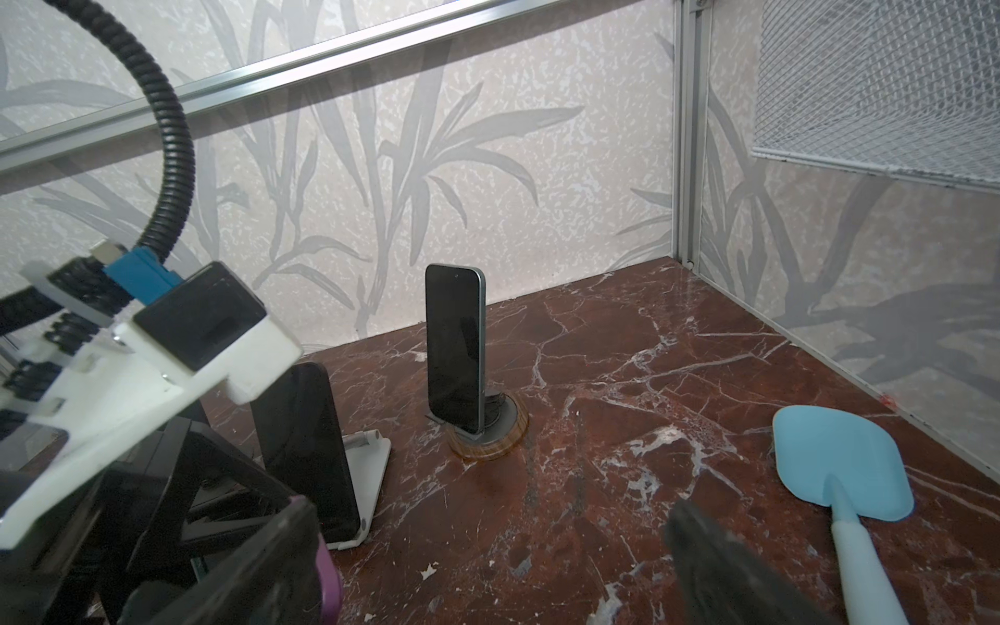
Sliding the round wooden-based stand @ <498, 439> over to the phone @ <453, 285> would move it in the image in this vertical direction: up.
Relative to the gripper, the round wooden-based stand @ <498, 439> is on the right.
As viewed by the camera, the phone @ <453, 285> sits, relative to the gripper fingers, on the left.
